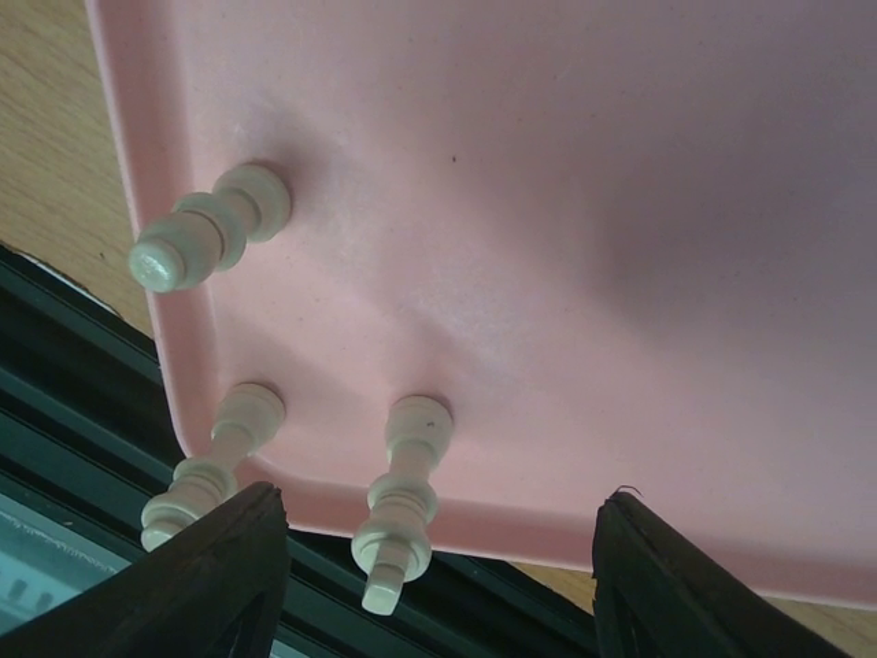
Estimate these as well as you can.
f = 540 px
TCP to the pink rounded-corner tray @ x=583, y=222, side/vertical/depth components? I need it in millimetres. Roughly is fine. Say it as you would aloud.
thirty millimetres right, forty-two millimetres up and forty-five millimetres forward
